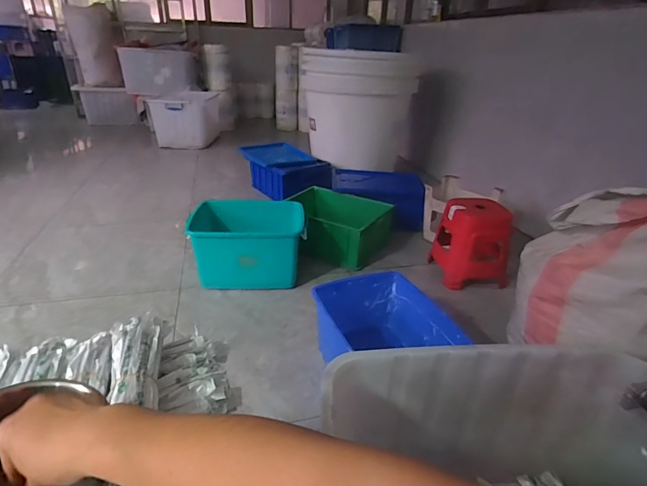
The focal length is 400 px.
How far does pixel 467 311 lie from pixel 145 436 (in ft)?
5.07

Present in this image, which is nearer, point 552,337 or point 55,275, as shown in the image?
point 552,337

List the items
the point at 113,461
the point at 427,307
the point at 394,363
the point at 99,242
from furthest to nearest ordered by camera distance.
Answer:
the point at 99,242
the point at 427,307
the point at 394,363
the point at 113,461

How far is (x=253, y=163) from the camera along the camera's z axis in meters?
2.67

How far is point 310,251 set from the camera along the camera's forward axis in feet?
6.58

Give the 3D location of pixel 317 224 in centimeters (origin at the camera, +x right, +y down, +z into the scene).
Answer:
(-3.1, -9.0, 196.8)

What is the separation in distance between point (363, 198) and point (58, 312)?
1452mm

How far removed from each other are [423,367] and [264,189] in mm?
2030

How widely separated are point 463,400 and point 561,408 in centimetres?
20.8

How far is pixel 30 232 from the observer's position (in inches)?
81.12

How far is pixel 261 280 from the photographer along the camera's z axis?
170.3 centimetres

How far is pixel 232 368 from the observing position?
136.2 cm

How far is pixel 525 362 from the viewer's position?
84.8 centimetres

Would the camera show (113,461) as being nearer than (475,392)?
Yes

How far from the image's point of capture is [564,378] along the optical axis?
863 millimetres

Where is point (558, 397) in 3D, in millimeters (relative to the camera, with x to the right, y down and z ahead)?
(519, 341, 871)

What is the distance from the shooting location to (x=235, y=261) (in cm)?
165.7

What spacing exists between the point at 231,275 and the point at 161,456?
145.9 cm

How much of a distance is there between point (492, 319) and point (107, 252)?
5.859 feet

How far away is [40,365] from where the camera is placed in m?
0.49

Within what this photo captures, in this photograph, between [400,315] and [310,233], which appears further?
[310,233]

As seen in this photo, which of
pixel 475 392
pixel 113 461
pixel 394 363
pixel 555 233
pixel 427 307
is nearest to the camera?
pixel 113 461

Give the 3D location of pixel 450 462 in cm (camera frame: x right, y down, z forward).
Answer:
(31.1, 53.7, 97.0)
